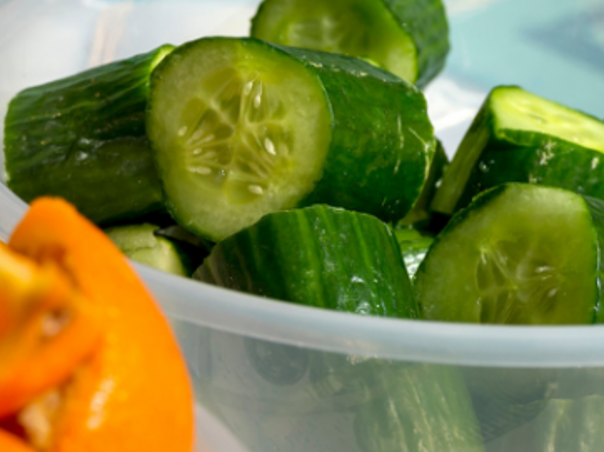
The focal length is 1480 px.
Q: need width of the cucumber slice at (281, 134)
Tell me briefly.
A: Something like 3.2 cm.
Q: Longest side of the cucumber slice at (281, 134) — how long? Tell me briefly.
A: Estimated 5.8 cm.
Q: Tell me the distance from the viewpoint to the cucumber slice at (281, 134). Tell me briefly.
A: 29.8 cm from the camera.
